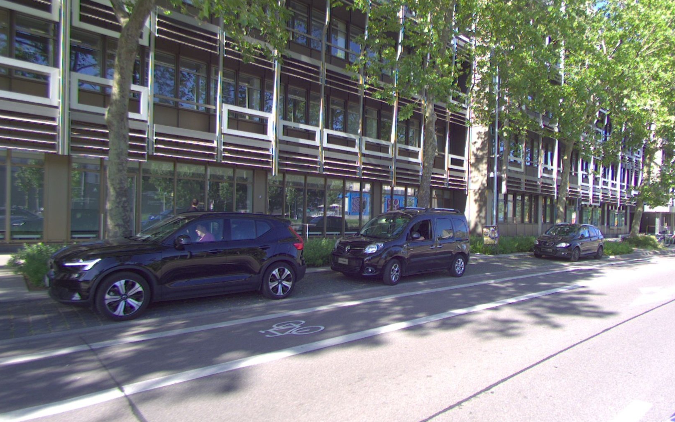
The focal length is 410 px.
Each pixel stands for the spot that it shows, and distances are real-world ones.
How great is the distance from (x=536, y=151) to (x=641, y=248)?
375 inches

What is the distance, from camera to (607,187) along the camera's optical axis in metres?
36.9

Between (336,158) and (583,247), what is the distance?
11981 millimetres

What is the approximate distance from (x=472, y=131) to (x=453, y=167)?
8.45 feet

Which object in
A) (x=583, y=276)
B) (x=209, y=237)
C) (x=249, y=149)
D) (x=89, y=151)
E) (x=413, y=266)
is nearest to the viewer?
(x=209, y=237)

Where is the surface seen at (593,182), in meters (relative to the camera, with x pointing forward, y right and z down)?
(34.74, 21.97, -2.33)

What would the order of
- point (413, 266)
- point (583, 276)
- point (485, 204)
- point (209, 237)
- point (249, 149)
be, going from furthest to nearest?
point (485, 204) > point (249, 149) > point (583, 276) > point (413, 266) > point (209, 237)

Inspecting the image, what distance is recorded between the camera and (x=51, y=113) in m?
12.8

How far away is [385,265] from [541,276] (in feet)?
17.5

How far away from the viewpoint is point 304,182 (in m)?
20.3

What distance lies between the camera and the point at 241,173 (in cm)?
1876

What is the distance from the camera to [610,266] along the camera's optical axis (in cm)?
1506

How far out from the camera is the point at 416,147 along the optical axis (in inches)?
934

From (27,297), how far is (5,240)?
25.6 feet

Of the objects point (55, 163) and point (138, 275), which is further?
point (55, 163)

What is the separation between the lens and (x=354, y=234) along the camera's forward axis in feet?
35.5

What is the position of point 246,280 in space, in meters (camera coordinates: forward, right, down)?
(7.51, -1.64, 1.21)

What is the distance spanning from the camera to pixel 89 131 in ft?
47.0

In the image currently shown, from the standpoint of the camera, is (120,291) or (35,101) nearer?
(120,291)

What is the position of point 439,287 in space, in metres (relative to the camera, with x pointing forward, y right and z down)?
(9.56, 2.40, 1.71)

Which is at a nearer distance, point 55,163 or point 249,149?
point 55,163

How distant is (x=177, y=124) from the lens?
16.2 meters

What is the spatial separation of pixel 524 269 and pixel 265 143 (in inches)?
436
